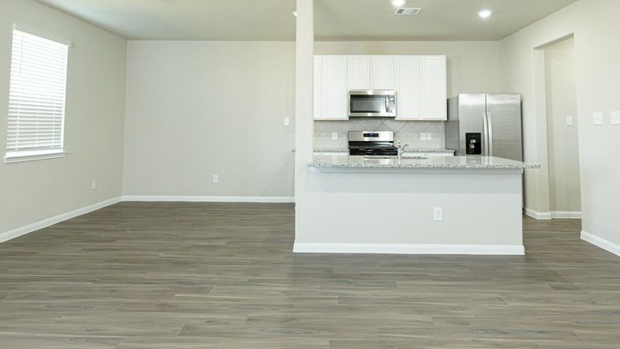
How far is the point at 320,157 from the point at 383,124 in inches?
88.2

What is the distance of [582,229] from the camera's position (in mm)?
4065

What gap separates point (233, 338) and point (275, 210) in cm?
361

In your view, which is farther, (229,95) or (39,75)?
(229,95)

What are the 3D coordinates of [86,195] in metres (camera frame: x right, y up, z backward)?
(-3.24, -0.29, -5.54)

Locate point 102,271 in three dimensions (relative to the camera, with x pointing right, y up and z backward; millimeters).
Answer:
(-1728, -802, -3206)

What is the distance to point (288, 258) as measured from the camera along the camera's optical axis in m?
3.49

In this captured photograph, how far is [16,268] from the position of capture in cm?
328

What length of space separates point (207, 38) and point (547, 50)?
5.16 meters

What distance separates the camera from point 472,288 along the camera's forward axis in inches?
108

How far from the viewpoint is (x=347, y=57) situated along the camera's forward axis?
5.58m

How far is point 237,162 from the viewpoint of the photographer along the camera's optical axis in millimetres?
6330

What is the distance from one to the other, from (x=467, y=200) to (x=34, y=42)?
5175mm

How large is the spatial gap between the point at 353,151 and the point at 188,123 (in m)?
2.85

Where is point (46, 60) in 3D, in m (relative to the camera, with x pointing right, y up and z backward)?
(-3.24, 1.41, -4.64)

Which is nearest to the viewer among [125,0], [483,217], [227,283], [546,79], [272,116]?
[227,283]

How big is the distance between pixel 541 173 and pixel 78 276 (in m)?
5.49

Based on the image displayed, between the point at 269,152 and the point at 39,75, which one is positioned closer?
the point at 39,75

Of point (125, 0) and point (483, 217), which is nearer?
point (483, 217)

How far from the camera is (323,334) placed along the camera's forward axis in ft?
7.03

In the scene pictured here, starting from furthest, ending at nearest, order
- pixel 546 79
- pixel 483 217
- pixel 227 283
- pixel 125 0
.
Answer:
1. pixel 546 79
2. pixel 125 0
3. pixel 483 217
4. pixel 227 283

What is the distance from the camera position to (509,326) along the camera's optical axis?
2.18 m

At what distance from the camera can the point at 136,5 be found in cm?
438
